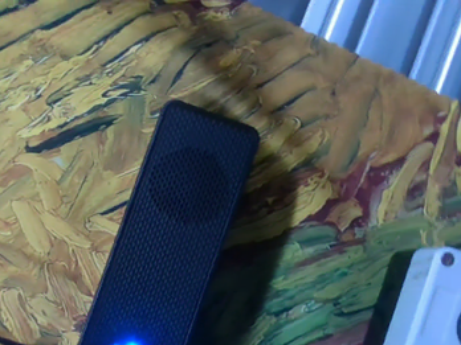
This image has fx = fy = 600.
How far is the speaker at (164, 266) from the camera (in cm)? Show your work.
Physical size ≈ 5.6 cm
Edge pixels: (113, 249), (208, 282)
Apparent size = √((208 − 113)² + (282 − 249)²) = 101 px
Distance = focal length × physical size / apparent size = 600 × 5.6 / 101 = 33.3 cm
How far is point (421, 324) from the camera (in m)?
0.315
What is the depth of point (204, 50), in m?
0.390
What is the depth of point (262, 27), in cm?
39.1
